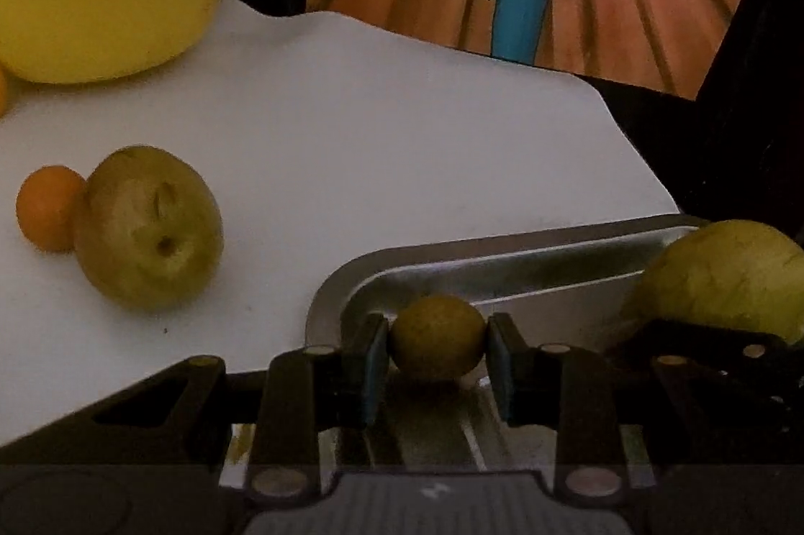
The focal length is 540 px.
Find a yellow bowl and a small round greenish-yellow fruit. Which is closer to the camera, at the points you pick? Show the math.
Yellow bowl: pixel (94, 2), depth ~ 21.1 cm
Small round greenish-yellow fruit: pixel (437, 335), depth ~ 13.9 cm
Depths: 13.9 < 21.1
Answer: small round greenish-yellow fruit
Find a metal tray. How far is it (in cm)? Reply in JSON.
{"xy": [504, 267], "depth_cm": 20.2}
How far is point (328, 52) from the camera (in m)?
0.36
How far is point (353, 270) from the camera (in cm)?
18.5
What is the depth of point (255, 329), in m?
0.17
